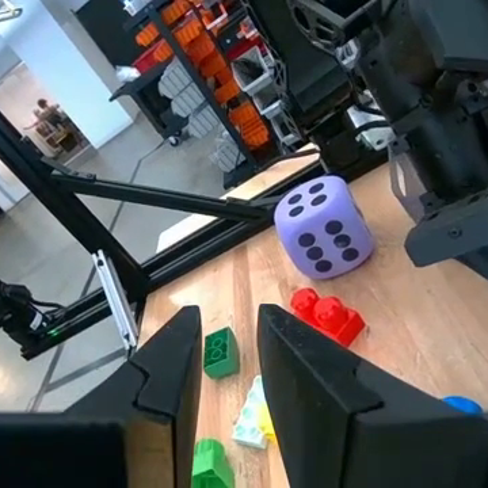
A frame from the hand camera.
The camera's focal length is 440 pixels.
In the wrist view, the vertical jog that puts the tool tip in line with the green brick at <220, 343> is 20.2 cm down.
The distance from the fingertips to the purple die at <323, 231> is 34.4 cm.
